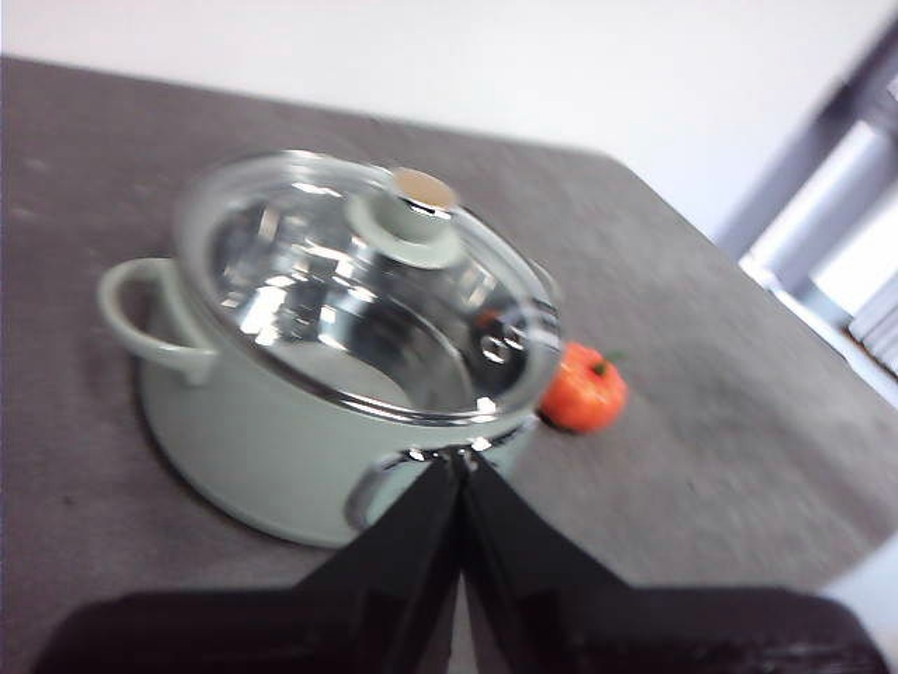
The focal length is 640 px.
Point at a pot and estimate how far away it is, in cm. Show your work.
Position in the image: (282, 465)
Endpoints: (181, 196), (440, 449)
Apparent size = √((440 − 181)² + (449 − 196)²) = 362 px
Physical size ≈ 19.5 cm
Depth = focal length × physical size / apparent size = 640 × 19.5 / 362 = 34.5 cm
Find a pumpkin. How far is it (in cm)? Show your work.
Position in the image: (582, 398)
Endpoints: (570, 432), (604, 356)
Apparent size = √((604 − 570)² + (432 − 356)²) = 83 px
Physical size ≈ 7.4 cm
Depth = focal length × physical size / apparent size = 640 × 7.4 / 83 = 57.1 cm
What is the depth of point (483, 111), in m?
1.005
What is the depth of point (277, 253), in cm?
42.6
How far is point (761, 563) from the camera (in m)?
0.545
